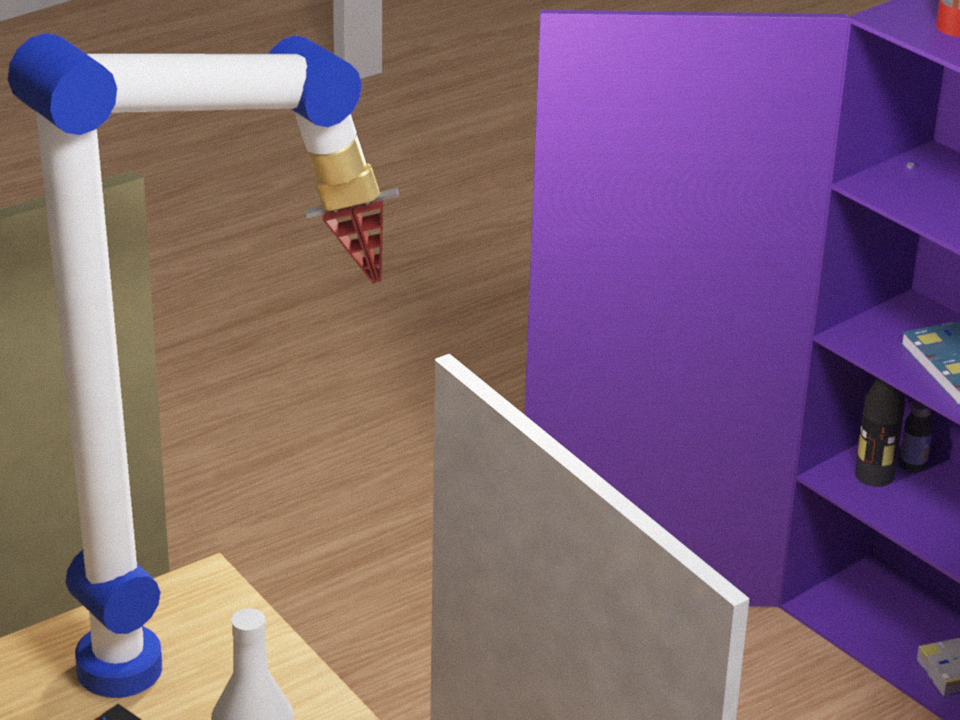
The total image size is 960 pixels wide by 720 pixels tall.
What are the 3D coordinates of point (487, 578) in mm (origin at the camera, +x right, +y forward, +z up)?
(9, 2768, -262)

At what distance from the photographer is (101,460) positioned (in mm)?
2276

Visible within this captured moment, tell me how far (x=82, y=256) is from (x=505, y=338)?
221.7cm

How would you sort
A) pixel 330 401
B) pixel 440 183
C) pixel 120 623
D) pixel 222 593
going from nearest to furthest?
pixel 120 623 < pixel 222 593 < pixel 330 401 < pixel 440 183

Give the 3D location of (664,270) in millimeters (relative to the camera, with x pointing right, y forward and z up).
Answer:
(266, 3329, 129)

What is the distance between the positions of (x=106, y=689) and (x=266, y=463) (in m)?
1.566

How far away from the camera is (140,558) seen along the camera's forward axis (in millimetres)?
2782

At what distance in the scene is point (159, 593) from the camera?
2393mm

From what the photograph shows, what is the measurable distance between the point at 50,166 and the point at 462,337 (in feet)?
7.410

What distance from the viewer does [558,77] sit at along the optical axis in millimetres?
3158

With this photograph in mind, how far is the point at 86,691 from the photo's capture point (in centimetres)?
243.5

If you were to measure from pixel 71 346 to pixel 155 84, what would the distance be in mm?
270

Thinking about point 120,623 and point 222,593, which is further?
point 222,593

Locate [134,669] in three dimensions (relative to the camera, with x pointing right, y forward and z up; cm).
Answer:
(-36.1, 241.4, -32.3)

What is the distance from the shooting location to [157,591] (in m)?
2.390

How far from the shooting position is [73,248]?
2140mm

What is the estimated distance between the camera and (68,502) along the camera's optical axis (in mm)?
2675

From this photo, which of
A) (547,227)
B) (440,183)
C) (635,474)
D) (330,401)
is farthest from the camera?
(440,183)

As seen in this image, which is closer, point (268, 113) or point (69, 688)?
point (69, 688)

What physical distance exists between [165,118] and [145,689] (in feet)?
9.070

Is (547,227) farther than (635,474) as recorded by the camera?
No

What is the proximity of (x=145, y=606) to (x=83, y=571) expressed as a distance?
73 mm

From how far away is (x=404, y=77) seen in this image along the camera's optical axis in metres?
5.227
